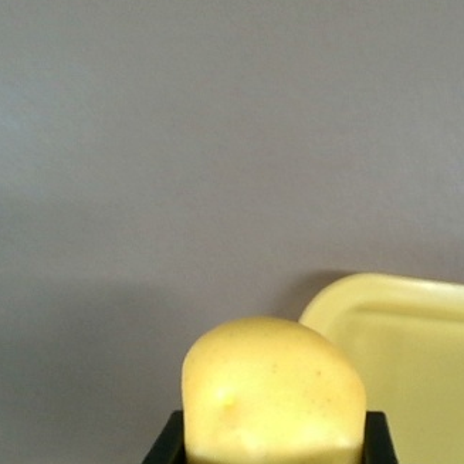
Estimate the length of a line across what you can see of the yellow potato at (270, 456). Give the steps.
Real span ≈ 4.3 cm
Edges: (187, 452), (361, 461)
Apparent span = √((361 - 187)² + (461 - 452)²) = 174 px
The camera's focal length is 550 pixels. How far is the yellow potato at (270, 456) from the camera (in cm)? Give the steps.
Distance = focal length · real span / apparent span = 550 · 4.3 / 174 = 13.6 cm
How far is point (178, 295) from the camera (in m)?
0.27
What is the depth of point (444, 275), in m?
0.28
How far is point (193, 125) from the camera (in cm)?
26.2
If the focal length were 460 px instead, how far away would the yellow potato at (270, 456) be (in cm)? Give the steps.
Distance = focal length · real span / apparent span = 460 · 4.3 / 174 = 11.4 cm
